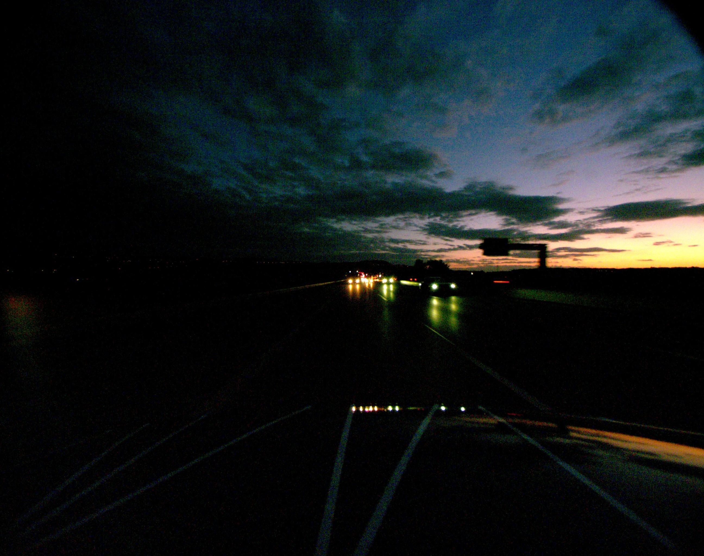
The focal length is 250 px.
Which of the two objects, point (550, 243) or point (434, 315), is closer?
point (434, 315)

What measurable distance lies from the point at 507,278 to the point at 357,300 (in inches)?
1214

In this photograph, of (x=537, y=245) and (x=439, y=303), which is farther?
(x=537, y=245)

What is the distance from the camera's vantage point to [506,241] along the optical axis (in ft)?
133

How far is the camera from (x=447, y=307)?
510 inches

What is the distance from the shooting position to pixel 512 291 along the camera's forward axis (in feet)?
52.4

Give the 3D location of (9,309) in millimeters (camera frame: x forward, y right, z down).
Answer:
(18579, -25841, 2186)

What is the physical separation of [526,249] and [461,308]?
1505 inches

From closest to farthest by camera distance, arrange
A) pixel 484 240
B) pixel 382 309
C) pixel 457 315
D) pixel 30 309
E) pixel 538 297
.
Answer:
1. pixel 457 315
2. pixel 382 309
3. pixel 538 297
4. pixel 30 309
5. pixel 484 240

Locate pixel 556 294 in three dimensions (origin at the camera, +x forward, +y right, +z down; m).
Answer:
(12.48, 10.25, 0.70)

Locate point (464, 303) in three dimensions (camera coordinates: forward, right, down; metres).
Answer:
(14.18, 6.40, 1.30)

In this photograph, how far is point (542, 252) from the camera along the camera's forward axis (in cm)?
4137

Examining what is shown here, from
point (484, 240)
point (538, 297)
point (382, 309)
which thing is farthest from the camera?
point (484, 240)

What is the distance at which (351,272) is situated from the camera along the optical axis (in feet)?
213

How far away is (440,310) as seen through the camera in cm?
1180

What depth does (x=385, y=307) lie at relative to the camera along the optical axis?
13.3 m

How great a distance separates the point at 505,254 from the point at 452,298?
3005 centimetres

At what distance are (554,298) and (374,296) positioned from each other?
11761 mm

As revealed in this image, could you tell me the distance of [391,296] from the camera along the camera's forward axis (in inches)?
822

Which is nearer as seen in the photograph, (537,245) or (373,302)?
(373,302)

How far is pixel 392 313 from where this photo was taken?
11.2 metres

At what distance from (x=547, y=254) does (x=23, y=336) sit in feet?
174

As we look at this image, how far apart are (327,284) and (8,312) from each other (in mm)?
39518
